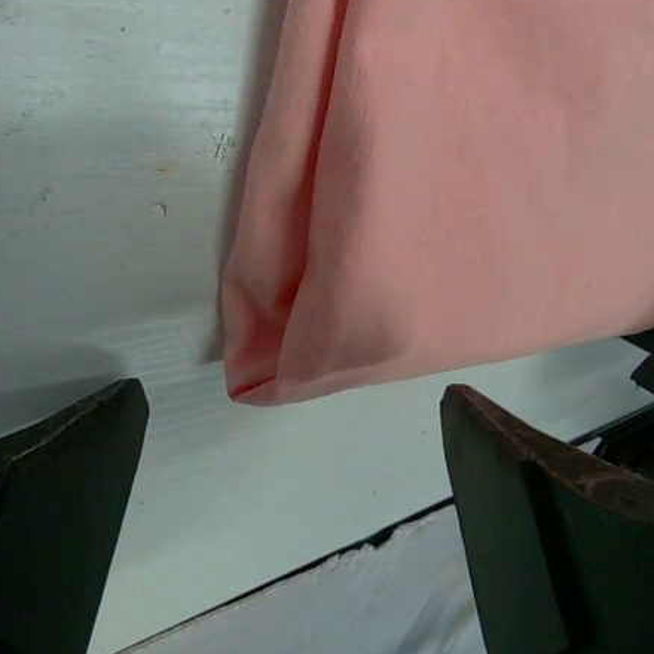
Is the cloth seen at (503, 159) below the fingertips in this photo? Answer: no
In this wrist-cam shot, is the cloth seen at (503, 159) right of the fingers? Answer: yes
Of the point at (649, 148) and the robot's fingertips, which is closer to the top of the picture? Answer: the point at (649, 148)
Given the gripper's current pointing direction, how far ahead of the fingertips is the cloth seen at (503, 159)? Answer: 5.9cm
